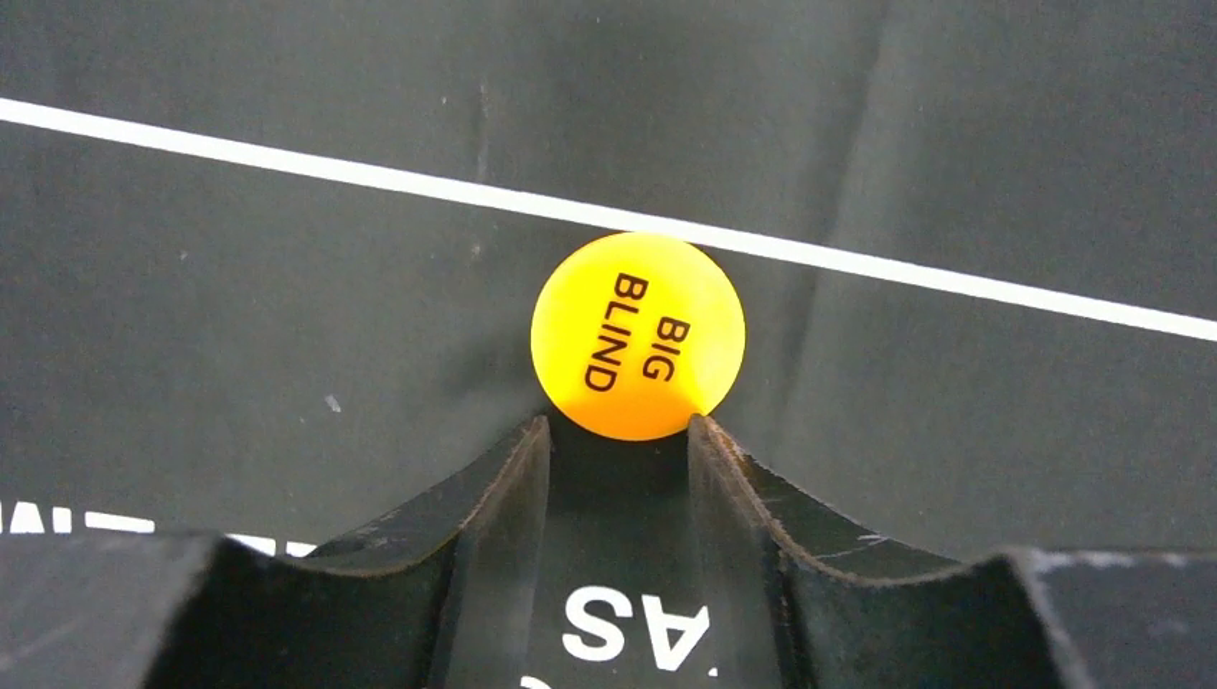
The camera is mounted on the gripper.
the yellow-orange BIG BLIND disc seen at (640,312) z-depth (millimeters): 137
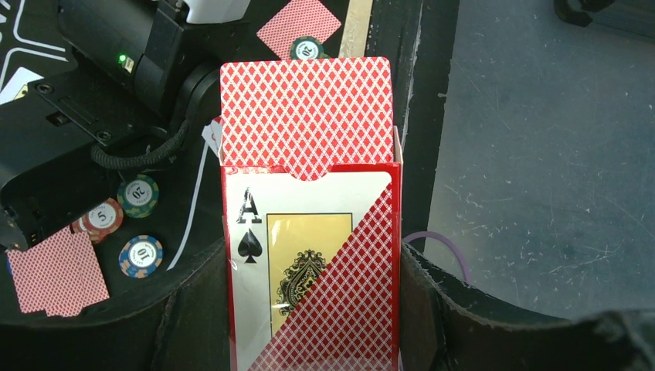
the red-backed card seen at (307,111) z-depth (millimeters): 118
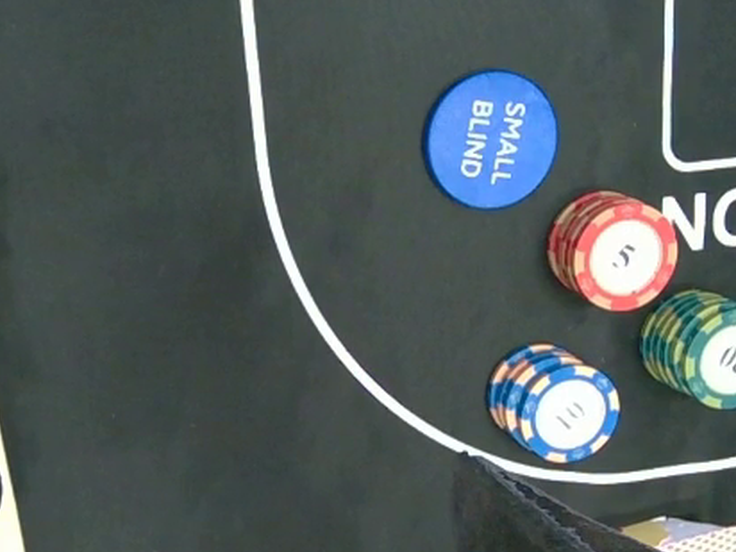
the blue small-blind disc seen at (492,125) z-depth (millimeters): 276
